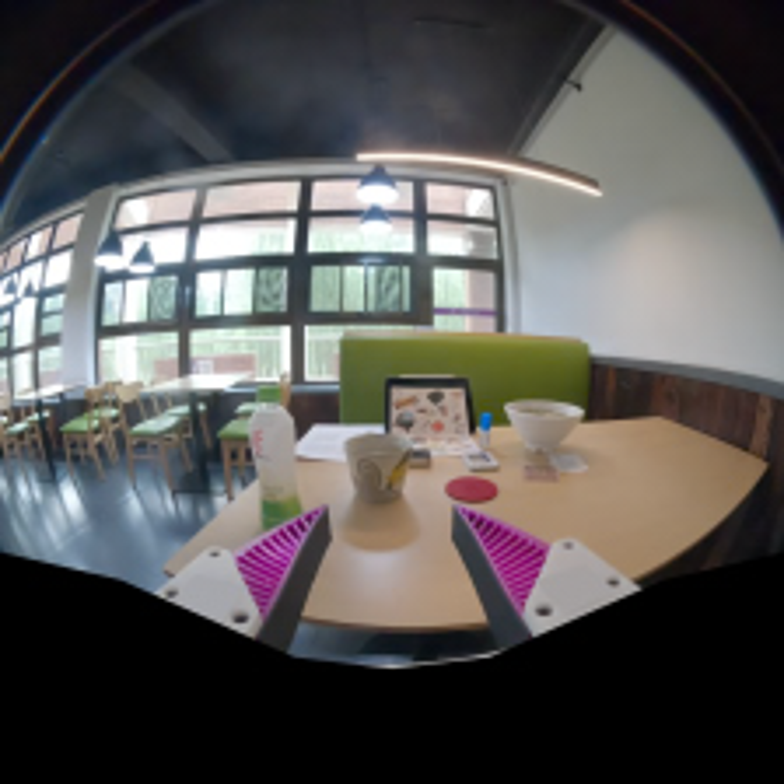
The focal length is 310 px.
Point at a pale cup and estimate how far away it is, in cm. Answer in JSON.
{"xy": [376, 470], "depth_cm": 43.7}
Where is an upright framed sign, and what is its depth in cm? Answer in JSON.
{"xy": [428, 407], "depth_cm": 86.6}
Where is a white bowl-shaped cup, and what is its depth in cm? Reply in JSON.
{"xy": [544, 428], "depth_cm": 60.2}
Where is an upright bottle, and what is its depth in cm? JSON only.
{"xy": [274, 467], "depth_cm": 34.4}
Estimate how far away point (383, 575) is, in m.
0.281
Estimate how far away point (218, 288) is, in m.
2.902
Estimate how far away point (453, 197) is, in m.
3.166
